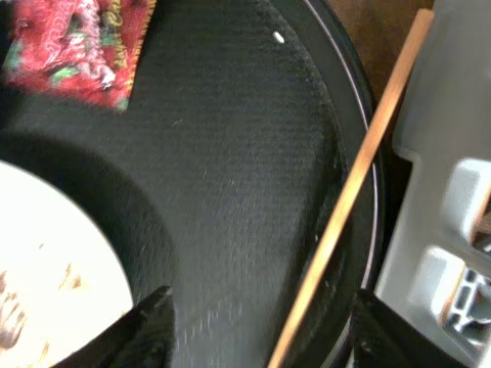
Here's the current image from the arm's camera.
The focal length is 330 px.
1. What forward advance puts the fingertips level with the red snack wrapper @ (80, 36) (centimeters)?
9.4 centimeters.
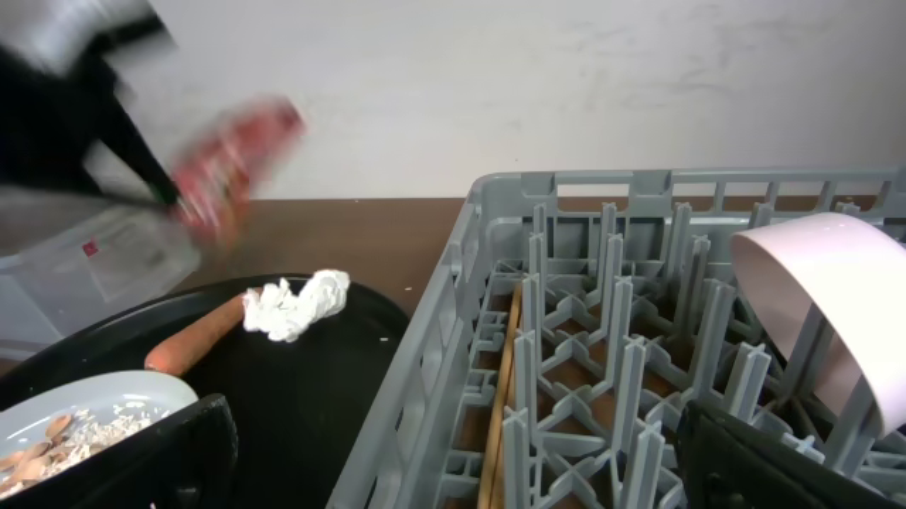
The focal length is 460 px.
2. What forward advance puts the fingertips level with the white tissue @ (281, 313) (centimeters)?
26.2 centimeters.
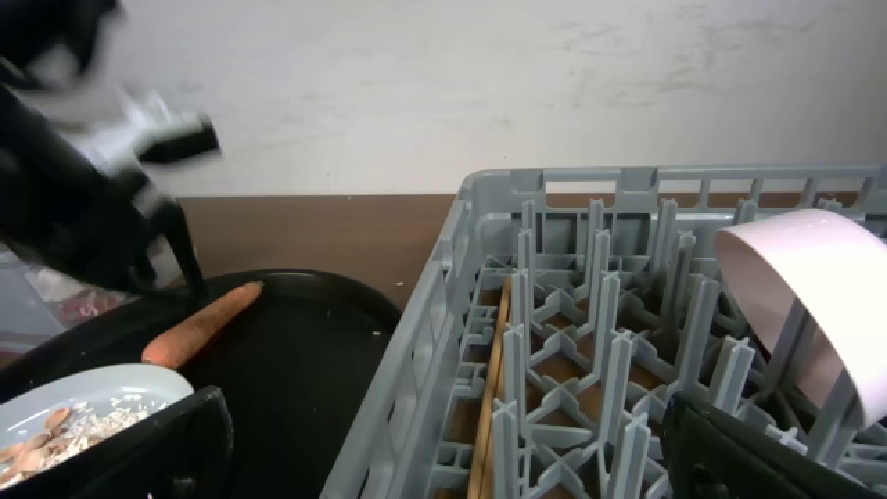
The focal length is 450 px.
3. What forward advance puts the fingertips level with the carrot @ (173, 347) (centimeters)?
22.0 centimeters.
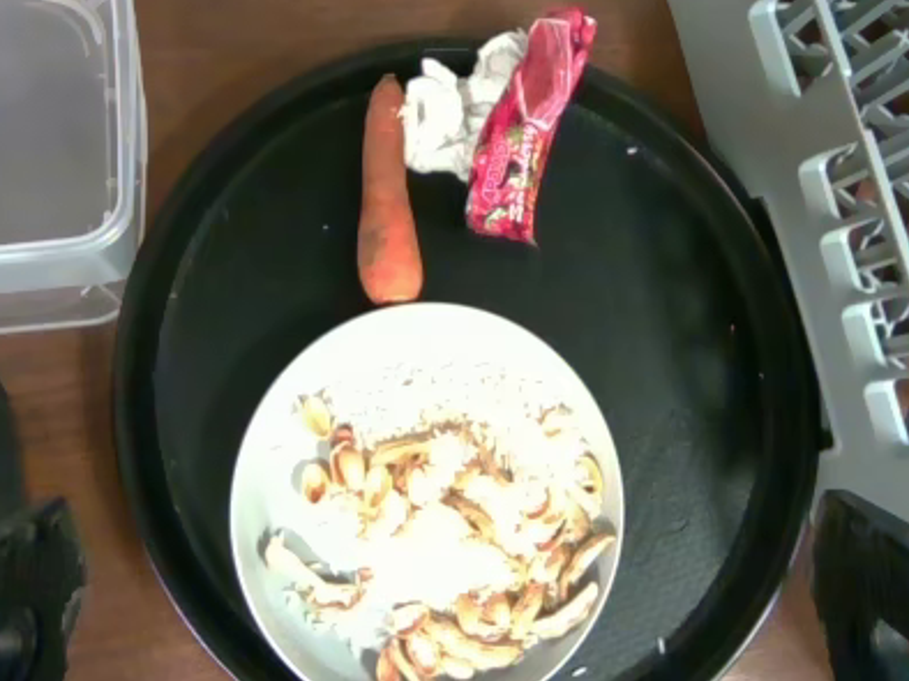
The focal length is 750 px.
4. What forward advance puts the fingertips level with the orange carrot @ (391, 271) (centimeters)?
25.5 centimeters.
